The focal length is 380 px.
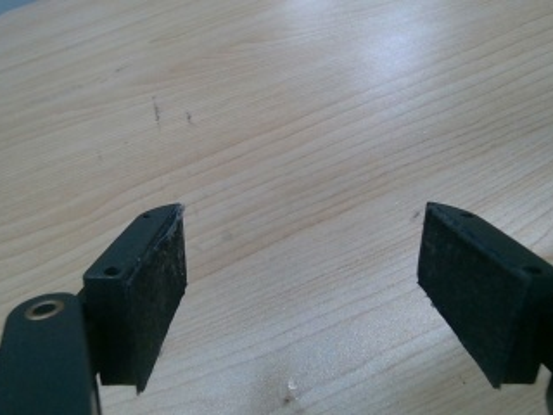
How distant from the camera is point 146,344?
76mm

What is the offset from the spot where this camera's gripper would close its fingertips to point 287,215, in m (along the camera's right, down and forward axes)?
(0.000, -0.003, 0.081)

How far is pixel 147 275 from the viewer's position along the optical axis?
0.251 ft

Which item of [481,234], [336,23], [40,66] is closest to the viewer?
[481,234]

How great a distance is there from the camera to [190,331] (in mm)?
167

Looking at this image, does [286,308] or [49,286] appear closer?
[286,308]

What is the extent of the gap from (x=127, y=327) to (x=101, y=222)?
0.527 ft

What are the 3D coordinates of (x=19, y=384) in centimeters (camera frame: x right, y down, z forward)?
(-3.5, 2.4, 4.9)

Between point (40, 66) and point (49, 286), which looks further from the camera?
point (40, 66)

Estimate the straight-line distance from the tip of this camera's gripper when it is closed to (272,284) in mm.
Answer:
67

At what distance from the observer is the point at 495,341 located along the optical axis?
0.076 metres

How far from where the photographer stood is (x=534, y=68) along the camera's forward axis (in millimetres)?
229

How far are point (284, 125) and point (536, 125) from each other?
0.138 m

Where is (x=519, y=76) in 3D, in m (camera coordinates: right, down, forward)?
(0.145, -0.078, 0.227)

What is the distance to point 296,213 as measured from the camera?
7.67 inches

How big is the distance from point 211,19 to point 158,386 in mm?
294

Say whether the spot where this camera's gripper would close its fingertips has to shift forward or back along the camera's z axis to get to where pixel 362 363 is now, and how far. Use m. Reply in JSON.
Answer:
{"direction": "forward", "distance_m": 0.035}

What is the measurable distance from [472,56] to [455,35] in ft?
0.084

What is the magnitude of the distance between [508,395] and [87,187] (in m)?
0.235

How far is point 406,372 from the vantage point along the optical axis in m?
0.144

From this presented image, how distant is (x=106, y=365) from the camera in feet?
0.235

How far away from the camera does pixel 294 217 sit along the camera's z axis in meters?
0.194

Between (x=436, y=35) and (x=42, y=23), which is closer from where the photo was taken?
(x=436, y=35)

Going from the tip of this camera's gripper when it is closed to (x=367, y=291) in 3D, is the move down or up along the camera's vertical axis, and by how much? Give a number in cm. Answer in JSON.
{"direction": "down", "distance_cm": 2.9}

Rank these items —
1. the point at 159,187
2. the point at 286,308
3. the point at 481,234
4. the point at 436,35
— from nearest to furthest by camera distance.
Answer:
the point at 481,234
the point at 286,308
the point at 159,187
the point at 436,35

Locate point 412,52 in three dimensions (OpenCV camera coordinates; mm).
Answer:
(91, -105, 256)

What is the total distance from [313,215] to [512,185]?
97mm
